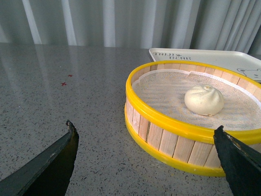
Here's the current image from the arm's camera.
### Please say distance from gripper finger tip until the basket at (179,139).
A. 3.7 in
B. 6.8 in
A

